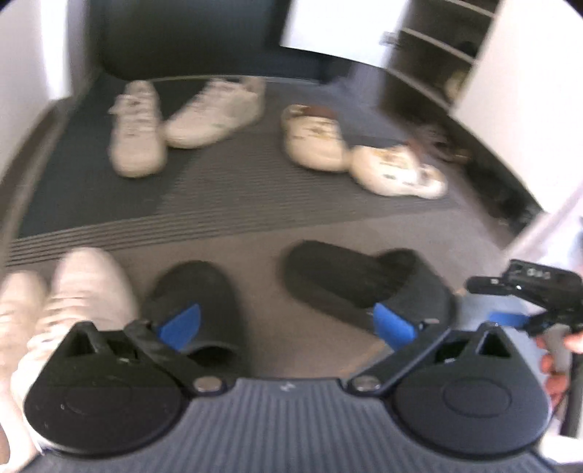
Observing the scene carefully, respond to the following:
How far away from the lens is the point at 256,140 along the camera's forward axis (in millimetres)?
537

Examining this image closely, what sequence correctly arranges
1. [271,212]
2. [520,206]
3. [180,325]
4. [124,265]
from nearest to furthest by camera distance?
[180,325] < [124,265] < [271,212] < [520,206]

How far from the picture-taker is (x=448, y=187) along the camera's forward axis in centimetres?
60.9

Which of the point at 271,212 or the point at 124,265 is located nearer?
the point at 124,265

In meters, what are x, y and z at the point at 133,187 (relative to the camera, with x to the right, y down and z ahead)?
(-0.263, -0.091, 0.389)

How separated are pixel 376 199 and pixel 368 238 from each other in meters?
0.11

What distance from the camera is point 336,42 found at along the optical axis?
2.276 feet

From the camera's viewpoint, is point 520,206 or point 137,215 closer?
point 137,215

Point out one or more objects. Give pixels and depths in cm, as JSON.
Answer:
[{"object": "ribbed mat", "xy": [237, 189], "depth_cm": 43.2}]

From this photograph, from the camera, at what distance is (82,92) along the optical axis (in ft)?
1.76

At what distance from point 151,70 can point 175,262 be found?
83.6cm

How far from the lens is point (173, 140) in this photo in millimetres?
465

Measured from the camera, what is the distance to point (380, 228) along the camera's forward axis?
17.53 inches

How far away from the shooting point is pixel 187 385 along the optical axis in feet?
0.19

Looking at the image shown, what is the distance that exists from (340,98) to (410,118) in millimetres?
291

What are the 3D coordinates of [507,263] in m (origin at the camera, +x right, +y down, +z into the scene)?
(0.503, 0.052, 0.482)

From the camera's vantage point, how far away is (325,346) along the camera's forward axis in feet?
1.00

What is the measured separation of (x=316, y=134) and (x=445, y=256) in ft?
1.10
